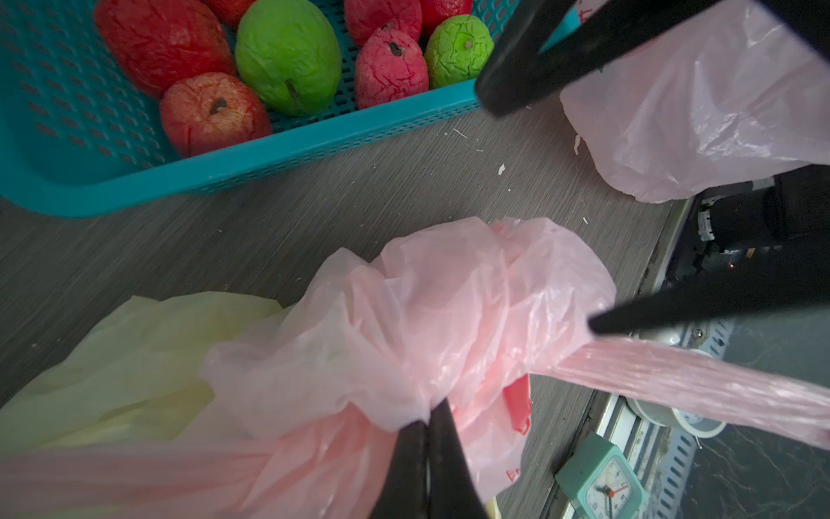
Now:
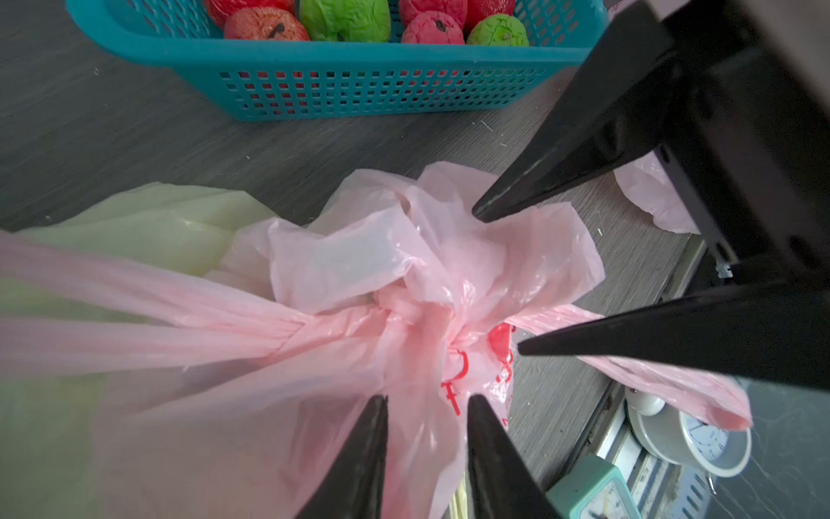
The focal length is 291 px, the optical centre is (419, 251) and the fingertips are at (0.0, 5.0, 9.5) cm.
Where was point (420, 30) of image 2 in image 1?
[374, 60]
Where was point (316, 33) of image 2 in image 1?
[261, 85]
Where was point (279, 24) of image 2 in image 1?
[219, 98]
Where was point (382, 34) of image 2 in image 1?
[333, 74]
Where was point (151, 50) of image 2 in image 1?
[105, 201]
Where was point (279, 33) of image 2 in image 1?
[222, 107]
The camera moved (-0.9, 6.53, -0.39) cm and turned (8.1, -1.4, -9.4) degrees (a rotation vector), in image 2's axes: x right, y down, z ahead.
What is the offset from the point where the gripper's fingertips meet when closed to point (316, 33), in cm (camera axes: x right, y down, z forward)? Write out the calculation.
In image 1: (261, 85)
Lens distortion: small
With the camera's turn undone = (261, 85) rotated by (-8.1, 1.4, 9.4) degrees = (304, 117)
Shift in y = 117 - 33 = 84 px
Pixels from centre = 117 - 251 = -134 px
Depth = (focal length · move down - pixels from centre · move ahead) / shift = (291 · 6.53 - (-134) · (-0.39)) / 84 = (1900.23 - 52.26) / 84 = 1847.97 / 84 = 22.0 cm
Right of the camera ≈ -7.9 cm
Down from the camera ≈ -15.5 cm
Offset = (right, down, depth) - fingertips = (-7.9, -15.5, 22.0) - (0.0, 5.0, 9.5) = (-7.9, -20.5, 12.5) cm
Between the fingers? no
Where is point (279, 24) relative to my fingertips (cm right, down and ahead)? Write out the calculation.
In image 1: (219, 98)
Lens distortion: small
With the camera's turn undone = (219, 98) rotated by (-8.1, 1.4, 9.4) degrees = (264, 122)
Shift in y = 122 - 24 = 98 px
Pixels from centre = 122 - 251 = -129 px
Depth = (focal length · move down - pixels from centre · move ahead) / shift = (291 · 6.53 - (-129) · (-0.39)) / 98 = (1900.23 - 50.31) / 98 = 1849.92 / 98 = 18.9 cm
Right of the camera ≈ -9.2 cm
Down from the camera ≈ -13.8 cm
Offset = (right, down, depth) - fingertips = (-9.2, -13.8, 18.9) - (0.0, 5.0, 9.5) = (-9.2, -18.8, 9.4) cm
Between the fingers? no
